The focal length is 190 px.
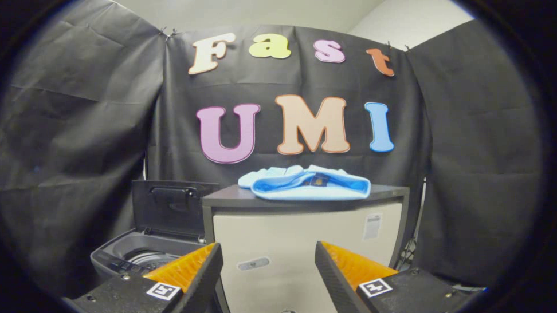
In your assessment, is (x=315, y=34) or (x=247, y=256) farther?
(x=315, y=34)

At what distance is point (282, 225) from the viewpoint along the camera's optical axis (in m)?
0.28

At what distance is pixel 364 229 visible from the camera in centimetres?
30.0

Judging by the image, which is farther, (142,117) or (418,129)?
(418,129)

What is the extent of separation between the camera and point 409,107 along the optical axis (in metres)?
0.92

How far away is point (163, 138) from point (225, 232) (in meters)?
0.74

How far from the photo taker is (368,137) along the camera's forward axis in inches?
34.59

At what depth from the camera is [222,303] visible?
10.01 inches

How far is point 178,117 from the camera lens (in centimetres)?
81.8

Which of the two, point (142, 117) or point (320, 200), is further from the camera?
point (142, 117)

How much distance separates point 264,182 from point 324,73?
0.85 meters

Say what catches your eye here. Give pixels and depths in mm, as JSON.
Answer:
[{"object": "grey top-loading washing machine", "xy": [130, 254], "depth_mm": 404}, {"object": "cream cabinet", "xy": [302, 263], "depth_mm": 282}, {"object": "pale blue folded garment", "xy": [312, 183], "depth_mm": 296}]

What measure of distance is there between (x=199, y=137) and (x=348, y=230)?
788mm

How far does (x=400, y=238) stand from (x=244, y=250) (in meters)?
0.33

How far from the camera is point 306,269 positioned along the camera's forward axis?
28.2 centimetres

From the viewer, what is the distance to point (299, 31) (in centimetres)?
89.9

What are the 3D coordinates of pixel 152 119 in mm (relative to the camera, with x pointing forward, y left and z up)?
(756, 611, 218)

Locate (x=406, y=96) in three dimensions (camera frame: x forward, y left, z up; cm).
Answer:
(92.4, -79.9, 44.3)
